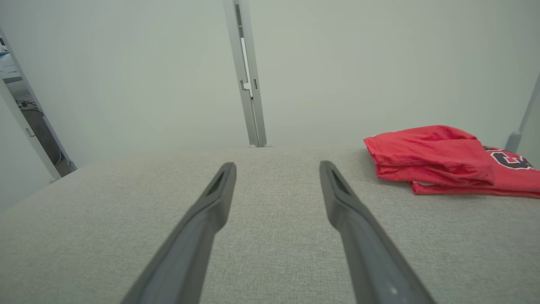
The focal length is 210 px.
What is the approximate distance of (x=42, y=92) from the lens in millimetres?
931

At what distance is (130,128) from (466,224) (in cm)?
114.1

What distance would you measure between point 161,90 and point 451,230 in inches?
37.71

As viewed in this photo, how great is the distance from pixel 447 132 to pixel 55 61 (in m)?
1.375

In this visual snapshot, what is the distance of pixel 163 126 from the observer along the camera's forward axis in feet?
3.009

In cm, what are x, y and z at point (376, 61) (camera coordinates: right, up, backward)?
(35.3, 29.6, -68.3)

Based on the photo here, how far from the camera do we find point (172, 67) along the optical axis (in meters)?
0.800

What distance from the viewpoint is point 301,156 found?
1.490ft

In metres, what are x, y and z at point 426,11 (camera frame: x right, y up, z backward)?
(0.470, 0.420, -0.600)

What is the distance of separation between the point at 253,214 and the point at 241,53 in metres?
0.629

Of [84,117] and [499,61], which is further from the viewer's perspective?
[84,117]

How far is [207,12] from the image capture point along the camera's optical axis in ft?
2.295

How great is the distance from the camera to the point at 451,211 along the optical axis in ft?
0.872

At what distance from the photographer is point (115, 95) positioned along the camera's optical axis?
88.6 cm

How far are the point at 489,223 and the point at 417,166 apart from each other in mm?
104

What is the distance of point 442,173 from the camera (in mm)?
279

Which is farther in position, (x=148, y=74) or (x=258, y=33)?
(x=148, y=74)

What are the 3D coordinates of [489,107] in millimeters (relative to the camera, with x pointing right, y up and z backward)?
(756, 149, -681)

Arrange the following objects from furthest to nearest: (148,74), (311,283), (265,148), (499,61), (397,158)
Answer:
(148,74)
(499,61)
(265,148)
(397,158)
(311,283)

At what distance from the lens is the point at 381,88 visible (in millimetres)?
717

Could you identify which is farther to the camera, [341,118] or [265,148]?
[341,118]

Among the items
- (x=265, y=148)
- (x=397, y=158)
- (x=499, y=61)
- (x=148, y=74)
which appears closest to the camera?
(x=397, y=158)

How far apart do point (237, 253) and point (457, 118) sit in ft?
2.874
